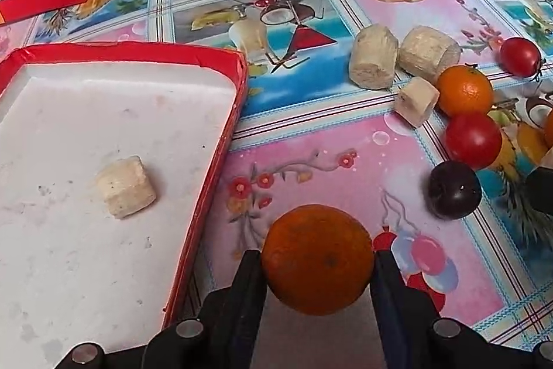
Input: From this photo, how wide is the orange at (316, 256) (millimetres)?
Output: 34 millimetres
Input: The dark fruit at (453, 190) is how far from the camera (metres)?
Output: 0.157 metres
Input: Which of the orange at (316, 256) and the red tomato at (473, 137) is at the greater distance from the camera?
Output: the red tomato
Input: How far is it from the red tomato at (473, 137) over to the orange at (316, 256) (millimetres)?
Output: 112 millimetres
